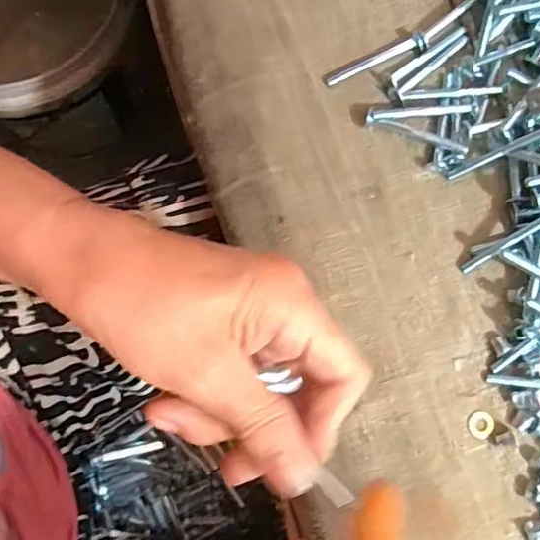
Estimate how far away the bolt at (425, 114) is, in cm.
30.5
